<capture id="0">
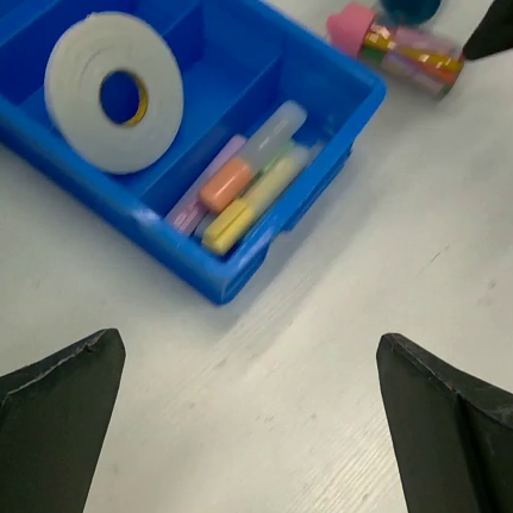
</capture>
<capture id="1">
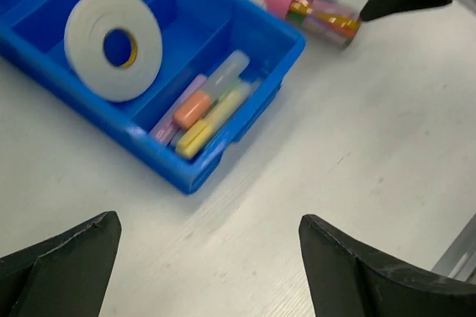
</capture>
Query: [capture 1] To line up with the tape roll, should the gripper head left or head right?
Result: left
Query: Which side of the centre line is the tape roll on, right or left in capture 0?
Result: left
